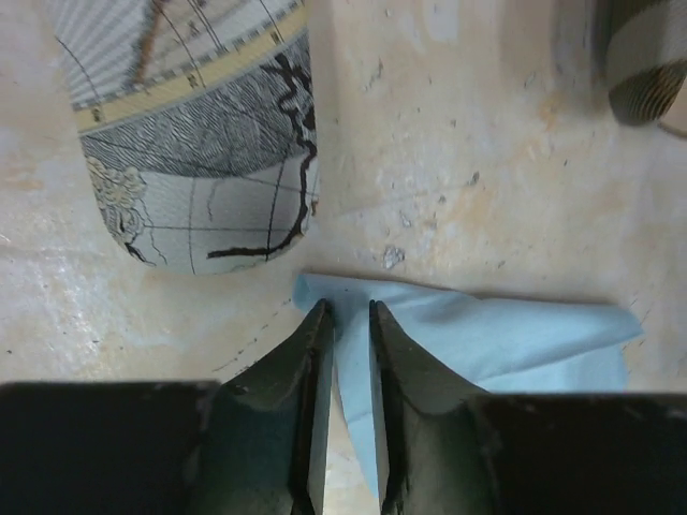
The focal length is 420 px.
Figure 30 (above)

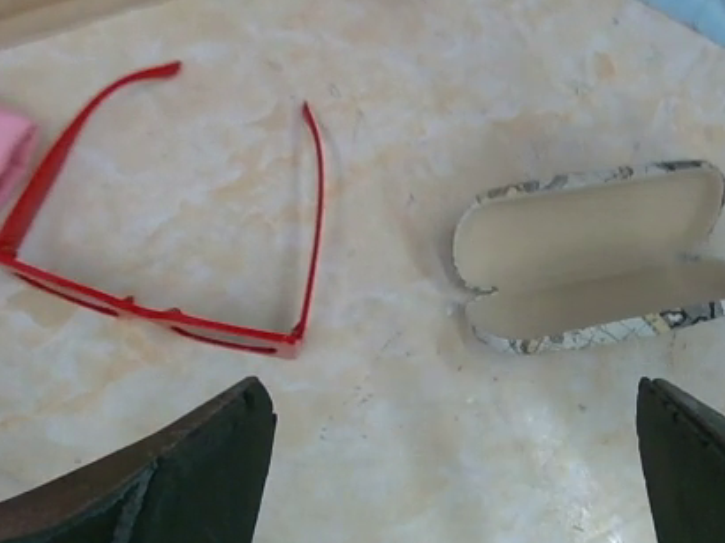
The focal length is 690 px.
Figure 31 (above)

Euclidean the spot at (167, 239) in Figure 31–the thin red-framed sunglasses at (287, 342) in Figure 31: 10 cm.
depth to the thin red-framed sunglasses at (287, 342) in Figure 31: 32 cm.
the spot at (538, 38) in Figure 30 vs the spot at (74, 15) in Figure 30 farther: The spot at (538, 38) in Figure 30.
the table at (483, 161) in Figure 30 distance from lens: 16 cm.
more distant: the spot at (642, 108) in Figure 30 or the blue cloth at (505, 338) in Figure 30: The blue cloth at (505, 338) in Figure 30.
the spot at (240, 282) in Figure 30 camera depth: 15 cm.
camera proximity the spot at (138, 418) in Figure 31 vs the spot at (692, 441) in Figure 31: The spot at (692, 441) in Figure 31.
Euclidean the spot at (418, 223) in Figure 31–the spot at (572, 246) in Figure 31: 9 cm.
